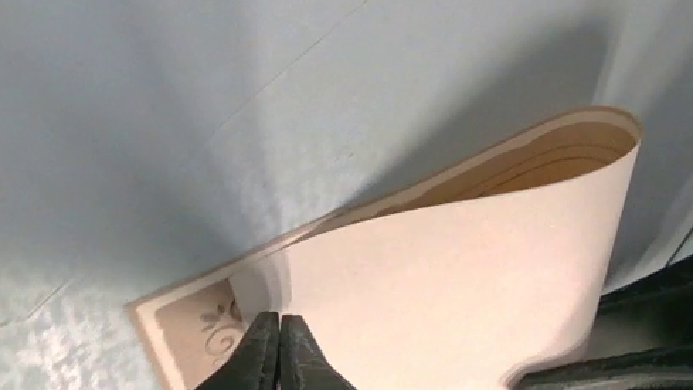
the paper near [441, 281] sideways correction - Right: 0.046 m.
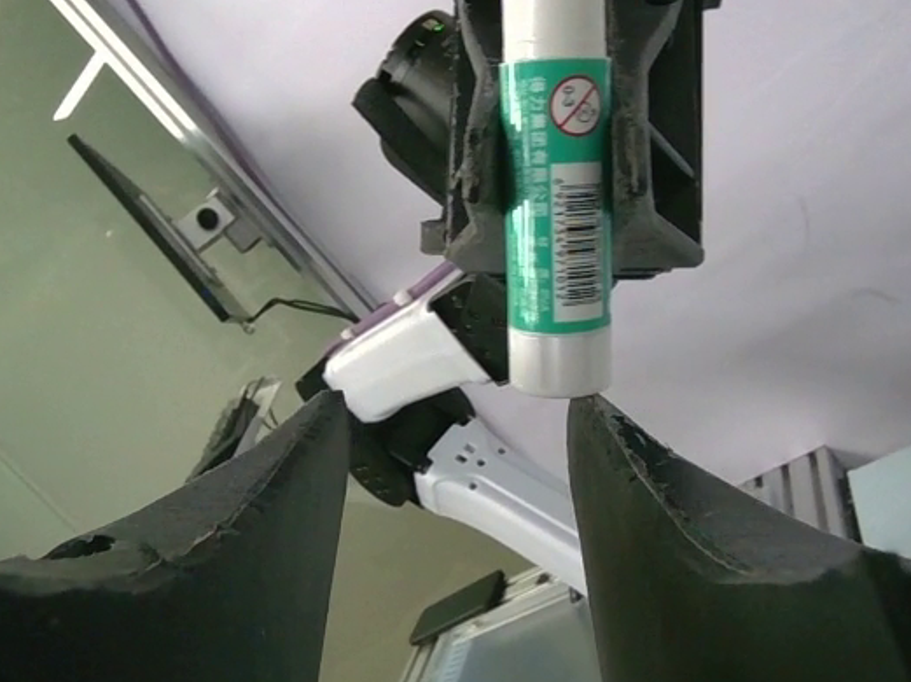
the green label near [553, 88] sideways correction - Right: 0.016 m.
